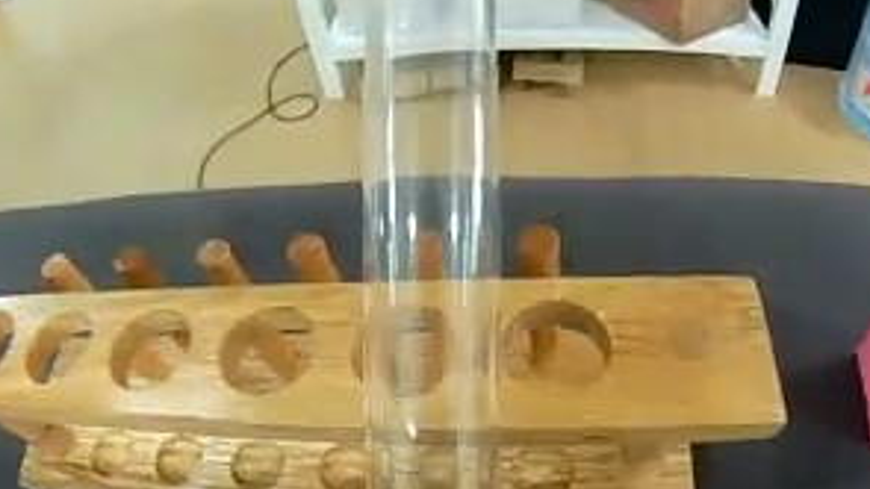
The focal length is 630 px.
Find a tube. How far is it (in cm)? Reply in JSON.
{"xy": [435, 222], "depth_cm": 9.8}
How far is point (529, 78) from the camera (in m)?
1.444
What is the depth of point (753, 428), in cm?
10.9
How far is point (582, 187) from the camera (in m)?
0.259
